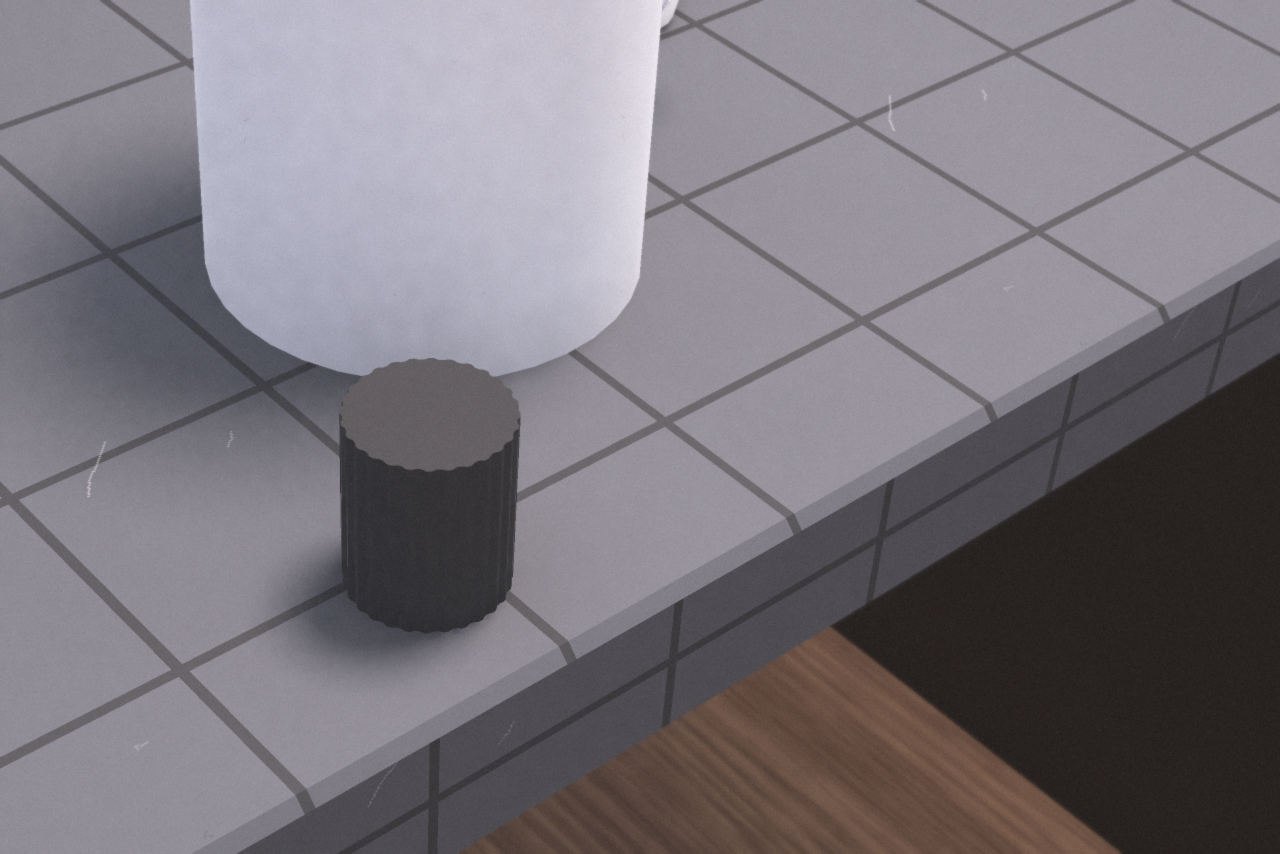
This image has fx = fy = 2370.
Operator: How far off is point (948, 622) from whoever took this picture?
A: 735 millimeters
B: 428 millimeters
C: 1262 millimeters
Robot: C: 1262 millimeters
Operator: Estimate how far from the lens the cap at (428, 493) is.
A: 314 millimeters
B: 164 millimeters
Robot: A: 314 millimeters
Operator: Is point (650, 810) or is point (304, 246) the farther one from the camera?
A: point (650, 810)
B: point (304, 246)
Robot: A: point (650, 810)
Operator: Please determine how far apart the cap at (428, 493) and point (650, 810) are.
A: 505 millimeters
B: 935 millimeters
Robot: B: 935 millimeters
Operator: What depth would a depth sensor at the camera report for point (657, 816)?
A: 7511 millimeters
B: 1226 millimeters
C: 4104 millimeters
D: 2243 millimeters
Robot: B: 1226 millimeters
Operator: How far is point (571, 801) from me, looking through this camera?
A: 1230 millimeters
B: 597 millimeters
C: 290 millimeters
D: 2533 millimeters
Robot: A: 1230 millimeters
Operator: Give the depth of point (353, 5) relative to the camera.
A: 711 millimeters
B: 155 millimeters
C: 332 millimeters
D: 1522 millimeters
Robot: C: 332 millimeters
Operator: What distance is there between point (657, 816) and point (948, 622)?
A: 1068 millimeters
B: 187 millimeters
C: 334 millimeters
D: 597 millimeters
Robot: B: 187 millimeters
